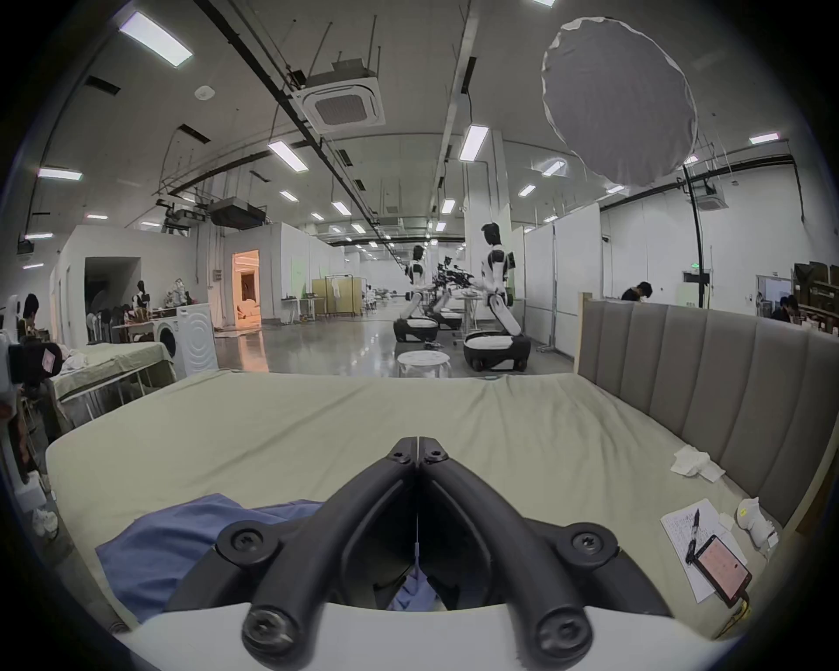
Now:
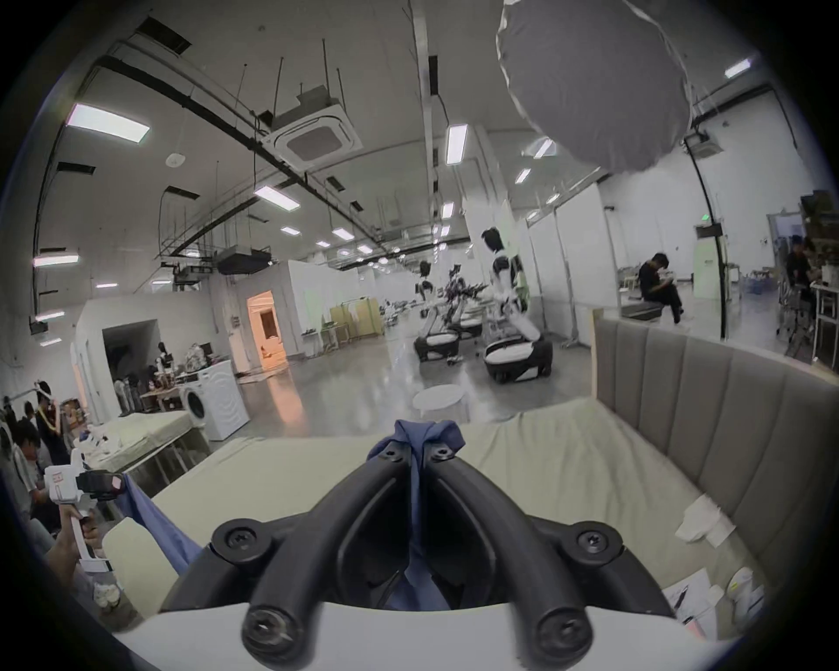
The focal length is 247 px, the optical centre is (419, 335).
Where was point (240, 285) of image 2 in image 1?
[229, 240]
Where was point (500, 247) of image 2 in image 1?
[497, 242]
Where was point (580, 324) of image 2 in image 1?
[559, 330]
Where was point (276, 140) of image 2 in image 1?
[306, 96]
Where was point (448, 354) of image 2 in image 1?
[426, 339]
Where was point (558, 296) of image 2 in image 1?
[541, 303]
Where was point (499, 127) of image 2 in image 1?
[515, 139]
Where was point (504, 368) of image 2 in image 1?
[482, 355]
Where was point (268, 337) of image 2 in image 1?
[244, 299]
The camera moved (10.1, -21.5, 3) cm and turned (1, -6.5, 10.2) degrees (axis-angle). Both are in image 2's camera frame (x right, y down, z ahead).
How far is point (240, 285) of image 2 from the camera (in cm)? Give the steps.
In image 1: (229, 240)
Lens distortion: too large to triangulate
Estimated depth: about 662.3 cm
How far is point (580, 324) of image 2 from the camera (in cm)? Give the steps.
In image 1: (559, 330)
Lens distortion: too large to triangulate
Estimated depth: about 266.2 cm
